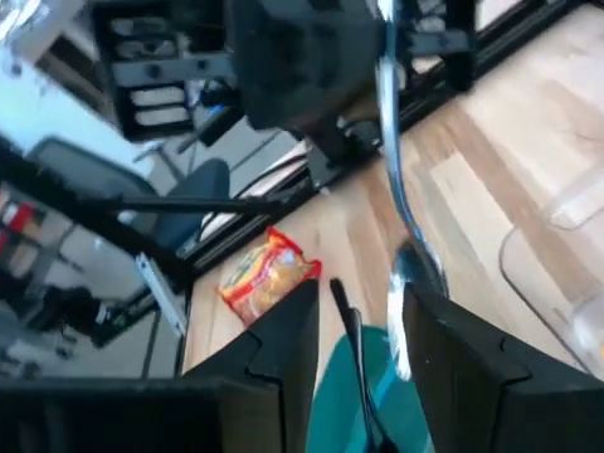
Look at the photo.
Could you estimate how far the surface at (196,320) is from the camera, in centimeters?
67.6 centimeters
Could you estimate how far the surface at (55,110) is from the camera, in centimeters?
361.8 centimeters
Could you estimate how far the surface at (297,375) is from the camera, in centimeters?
7.2 centimeters
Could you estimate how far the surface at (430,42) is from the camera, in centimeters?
20.5 centimeters
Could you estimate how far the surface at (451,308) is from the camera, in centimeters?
8.4 centimeters
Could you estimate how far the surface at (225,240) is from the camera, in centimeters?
73.0 centimeters
